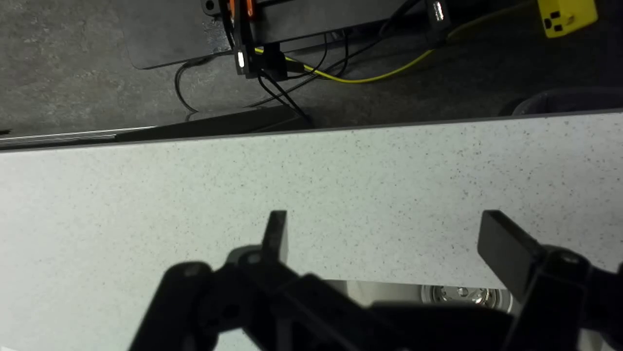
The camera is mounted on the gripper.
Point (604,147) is 0 in above the countertop.
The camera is 13 in above the countertop.
